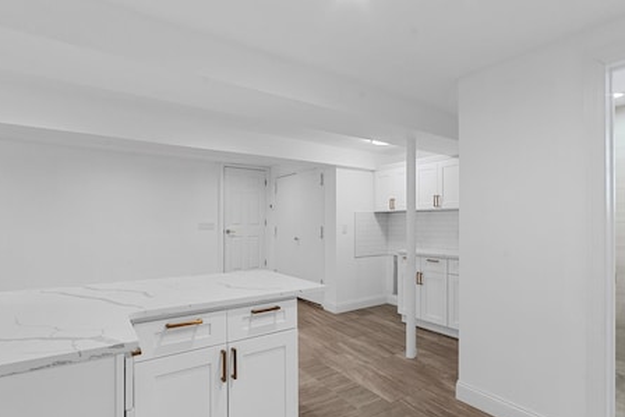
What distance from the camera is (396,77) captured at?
2.61 m

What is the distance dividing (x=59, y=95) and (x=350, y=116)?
2.39 metres

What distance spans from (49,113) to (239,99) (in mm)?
1542

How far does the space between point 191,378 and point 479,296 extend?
5.93 ft

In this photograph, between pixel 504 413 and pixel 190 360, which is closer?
pixel 190 360

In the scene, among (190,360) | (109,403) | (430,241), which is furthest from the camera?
(430,241)

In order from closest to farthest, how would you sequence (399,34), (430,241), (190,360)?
(190,360)
(399,34)
(430,241)

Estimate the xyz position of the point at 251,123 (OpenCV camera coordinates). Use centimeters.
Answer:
(-60, -88, 392)

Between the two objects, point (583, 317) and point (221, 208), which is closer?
point (583, 317)

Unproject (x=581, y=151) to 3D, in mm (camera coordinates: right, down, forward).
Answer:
(1475, -313, 1807)

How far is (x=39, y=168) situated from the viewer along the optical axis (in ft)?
14.0

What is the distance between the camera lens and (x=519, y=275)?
2.08 meters

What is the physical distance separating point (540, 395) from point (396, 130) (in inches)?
90.5

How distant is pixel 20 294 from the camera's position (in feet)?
6.16

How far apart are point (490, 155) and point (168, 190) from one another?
410cm

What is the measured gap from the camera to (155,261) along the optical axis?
4.90 meters

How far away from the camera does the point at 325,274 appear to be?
17.2 ft

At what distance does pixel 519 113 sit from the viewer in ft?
6.96

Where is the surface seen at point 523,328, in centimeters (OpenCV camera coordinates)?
(131, 74, 205)

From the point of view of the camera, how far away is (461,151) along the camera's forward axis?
8.28 ft

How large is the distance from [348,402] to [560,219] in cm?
186

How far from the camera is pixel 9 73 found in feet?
9.40

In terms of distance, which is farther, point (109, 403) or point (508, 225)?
point (508, 225)
